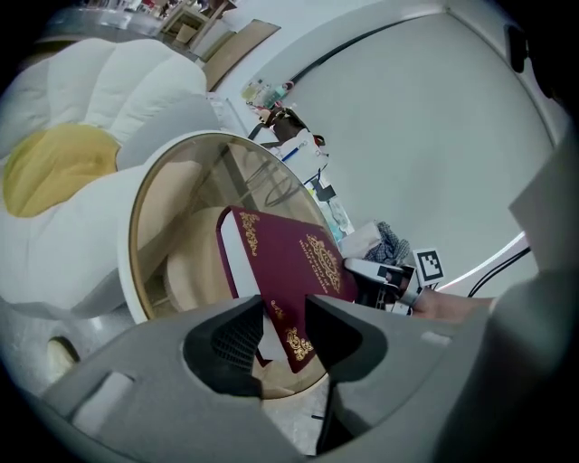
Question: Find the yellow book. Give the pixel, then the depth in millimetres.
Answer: This photo doesn't show any yellow book.

Question: Any book in view? (yes/no)
Answer: yes

Question: depth check: point [173, 250] vs point [371, 203], which is farther
Answer in a sentence.
Answer: Out of point [173, 250] and point [371, 203], the one further from the camera is point [371, 203].

